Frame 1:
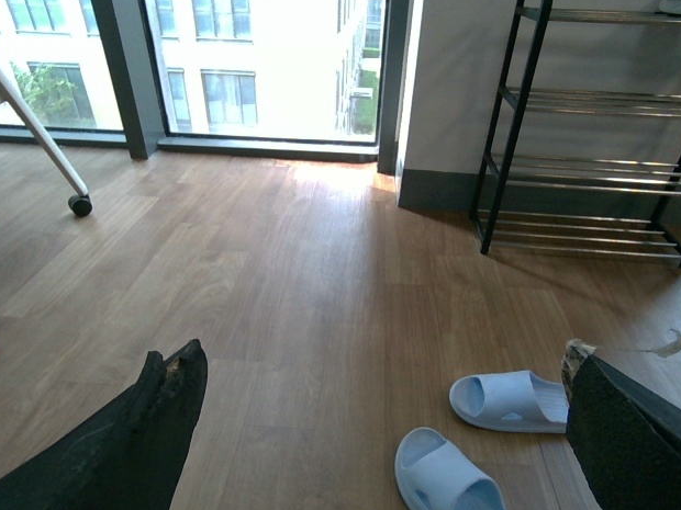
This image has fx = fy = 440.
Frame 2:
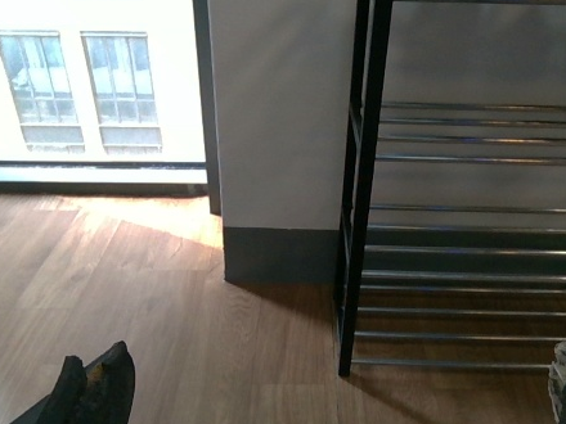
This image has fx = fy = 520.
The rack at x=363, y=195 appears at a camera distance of 634 millimeters.
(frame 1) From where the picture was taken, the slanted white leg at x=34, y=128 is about 1087 millimeters away.
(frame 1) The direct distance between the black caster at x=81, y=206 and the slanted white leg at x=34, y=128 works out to 226 millimeters.
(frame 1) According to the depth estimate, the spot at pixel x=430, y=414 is 685 millimeters from the camera.
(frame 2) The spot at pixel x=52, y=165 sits 1438 millimeters from the camera.
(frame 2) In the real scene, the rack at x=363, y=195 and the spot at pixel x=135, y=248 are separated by 596 millimeters, point to point.
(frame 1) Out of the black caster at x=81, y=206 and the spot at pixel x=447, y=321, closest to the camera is the spot at pixel x=447, y=321.
